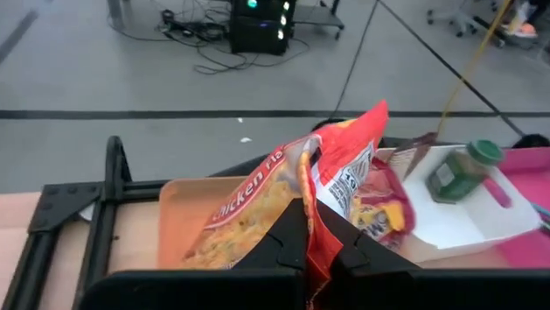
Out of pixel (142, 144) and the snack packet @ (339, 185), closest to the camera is the snack packet @ (339, 185).
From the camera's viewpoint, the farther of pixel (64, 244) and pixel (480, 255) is pixel (480, 255).
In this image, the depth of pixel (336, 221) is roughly 83 mm.
